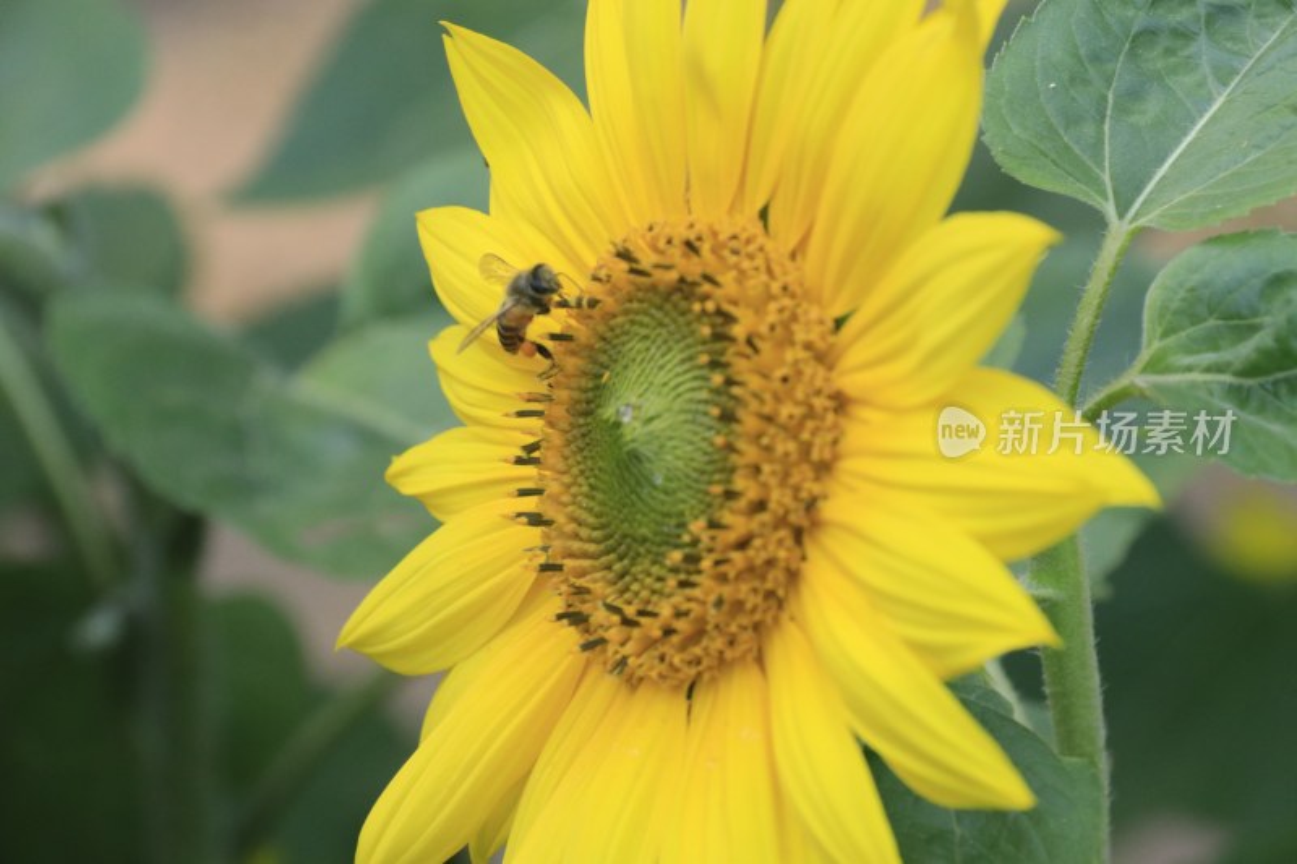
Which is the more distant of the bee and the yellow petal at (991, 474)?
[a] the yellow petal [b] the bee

[b] the bee

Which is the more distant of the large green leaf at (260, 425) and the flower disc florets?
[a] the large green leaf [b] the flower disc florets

[a] the large green leaf

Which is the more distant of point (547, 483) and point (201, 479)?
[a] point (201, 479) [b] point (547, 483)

[a] point (201, 479)

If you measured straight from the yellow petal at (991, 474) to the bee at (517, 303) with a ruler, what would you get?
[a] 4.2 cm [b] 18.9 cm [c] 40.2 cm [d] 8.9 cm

[d] 8.9 cm

